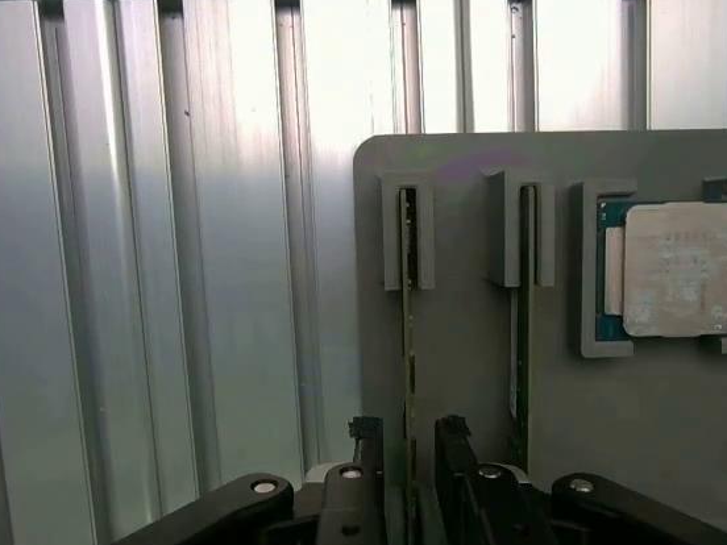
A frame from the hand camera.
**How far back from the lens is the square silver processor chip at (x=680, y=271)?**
0.162 meters

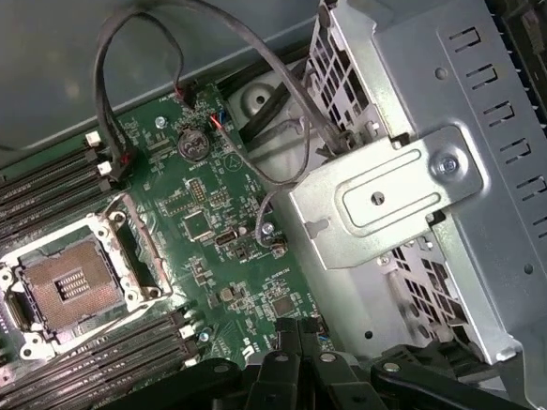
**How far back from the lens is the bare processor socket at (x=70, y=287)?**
0.247 meters

